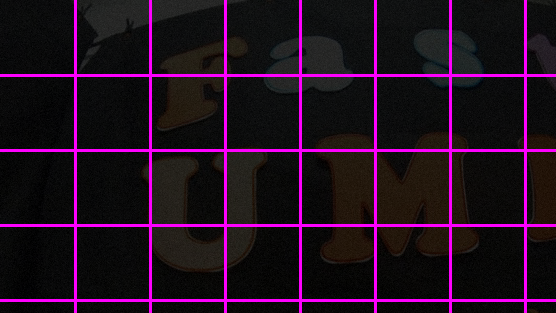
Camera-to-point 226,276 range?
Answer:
68.2 cm
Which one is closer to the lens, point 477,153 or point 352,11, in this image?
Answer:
point 477,153
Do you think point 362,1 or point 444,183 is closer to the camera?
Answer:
point 444,183
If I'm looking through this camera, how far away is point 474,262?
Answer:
62.2 cm
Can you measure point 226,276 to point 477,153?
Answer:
69.9 cm
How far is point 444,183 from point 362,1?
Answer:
85.8 cm
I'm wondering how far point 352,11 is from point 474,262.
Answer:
100.6 cm
